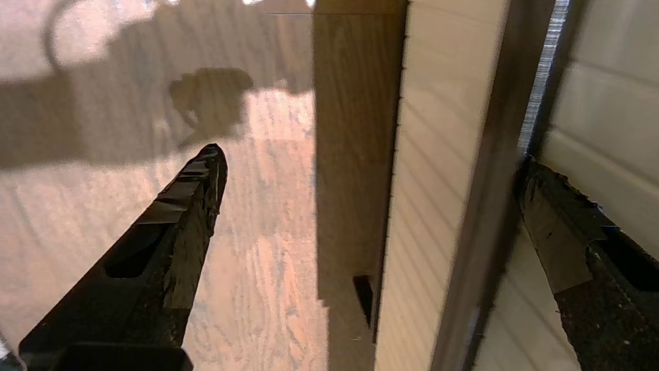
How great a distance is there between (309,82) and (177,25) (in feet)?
0.42

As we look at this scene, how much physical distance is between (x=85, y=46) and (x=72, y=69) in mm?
25

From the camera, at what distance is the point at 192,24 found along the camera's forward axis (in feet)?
1.10

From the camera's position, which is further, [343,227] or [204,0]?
[343,227]

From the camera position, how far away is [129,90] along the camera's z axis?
13.85 inches

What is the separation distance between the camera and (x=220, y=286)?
48.8 cm

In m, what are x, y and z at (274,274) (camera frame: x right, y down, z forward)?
(-0.071, 0.115, 0.498)

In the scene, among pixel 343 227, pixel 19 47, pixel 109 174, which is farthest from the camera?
pixel 343 227

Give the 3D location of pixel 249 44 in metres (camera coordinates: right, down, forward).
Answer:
(-0.074, -0.130, 0.353)

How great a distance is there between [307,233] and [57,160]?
0.27 m

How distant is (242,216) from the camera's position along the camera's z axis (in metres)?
0.44

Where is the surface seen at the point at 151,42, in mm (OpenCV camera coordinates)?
(-156, -125, 336)

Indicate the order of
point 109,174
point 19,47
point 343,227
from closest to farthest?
point 19,47 → point 109,174 → point 343,227

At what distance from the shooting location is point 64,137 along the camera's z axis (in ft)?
1.18

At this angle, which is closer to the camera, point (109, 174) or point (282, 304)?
point (109, 174)

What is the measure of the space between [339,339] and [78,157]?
425 millimetres

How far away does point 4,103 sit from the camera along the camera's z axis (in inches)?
13.20

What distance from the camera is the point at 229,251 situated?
0.46 meters

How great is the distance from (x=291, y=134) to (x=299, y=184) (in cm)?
6.2

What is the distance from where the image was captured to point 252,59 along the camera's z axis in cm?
36.0

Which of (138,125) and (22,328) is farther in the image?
(22,328)

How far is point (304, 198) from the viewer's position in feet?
1.47

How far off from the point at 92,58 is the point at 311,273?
1.111ft
